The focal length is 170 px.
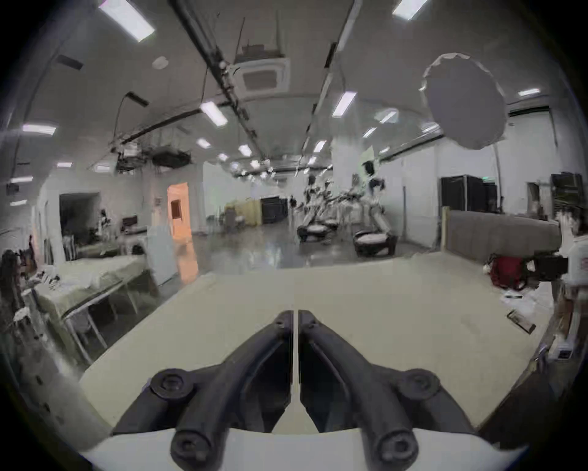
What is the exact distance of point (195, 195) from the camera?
6.29 m

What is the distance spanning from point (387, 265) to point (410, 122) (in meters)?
9.10

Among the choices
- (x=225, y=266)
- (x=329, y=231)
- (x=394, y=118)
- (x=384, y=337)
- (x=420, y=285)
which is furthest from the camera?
(x=394, y=118)

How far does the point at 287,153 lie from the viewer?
26.359ft

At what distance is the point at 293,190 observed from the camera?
8.09 meters

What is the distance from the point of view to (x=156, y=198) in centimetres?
584.8

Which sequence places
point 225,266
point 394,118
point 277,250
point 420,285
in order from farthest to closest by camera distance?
point 394,118 > point 277,250 > point 225,266 > point 420,285

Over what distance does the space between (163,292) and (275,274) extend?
5.585ft

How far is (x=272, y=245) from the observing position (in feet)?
13.75

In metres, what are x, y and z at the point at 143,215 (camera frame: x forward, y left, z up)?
(5.422, 6.285, 0.875)

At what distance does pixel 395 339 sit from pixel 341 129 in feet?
22.06

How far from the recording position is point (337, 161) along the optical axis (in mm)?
5753

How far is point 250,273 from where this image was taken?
114.8 centimetres

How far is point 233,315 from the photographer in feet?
2.17

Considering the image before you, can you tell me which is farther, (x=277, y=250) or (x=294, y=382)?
(x=277, y=250)

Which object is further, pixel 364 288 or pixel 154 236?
pixel 154 236

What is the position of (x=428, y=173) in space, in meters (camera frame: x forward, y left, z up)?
(2.260, -2.282, 1.072)

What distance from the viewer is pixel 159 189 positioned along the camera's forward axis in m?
5.93

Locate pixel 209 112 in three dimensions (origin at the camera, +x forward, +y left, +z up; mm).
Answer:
(3221, 2083, 3015)

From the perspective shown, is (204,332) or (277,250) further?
(277,250)

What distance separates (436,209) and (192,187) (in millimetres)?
7815

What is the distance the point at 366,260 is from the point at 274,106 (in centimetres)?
678.5

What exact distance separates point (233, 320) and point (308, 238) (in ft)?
11.16
